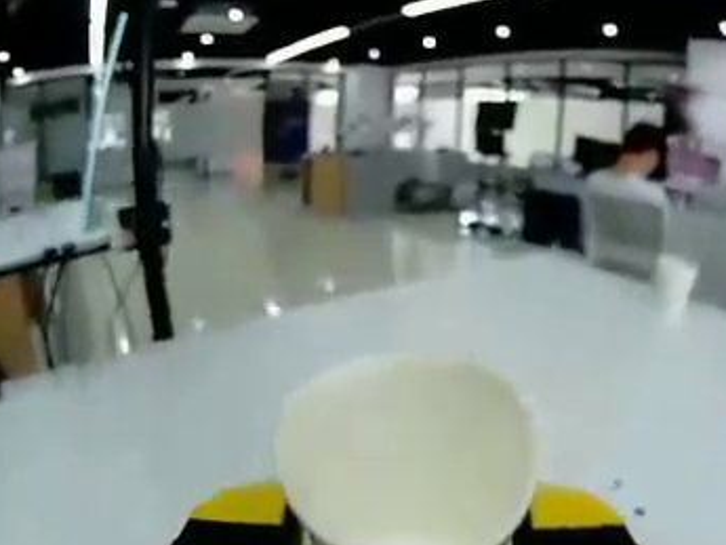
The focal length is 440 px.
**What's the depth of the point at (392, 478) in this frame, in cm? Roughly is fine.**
Maybe 9 cm.

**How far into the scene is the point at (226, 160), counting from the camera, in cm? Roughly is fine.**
Its depth is about 590 cm.

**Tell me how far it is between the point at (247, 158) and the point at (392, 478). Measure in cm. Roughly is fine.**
It comes to 629 cm.

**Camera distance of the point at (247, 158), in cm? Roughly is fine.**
The depth is 594 cm.

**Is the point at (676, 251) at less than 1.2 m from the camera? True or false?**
True

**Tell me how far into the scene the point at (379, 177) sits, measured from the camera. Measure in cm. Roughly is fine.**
I'd say 540 cm.

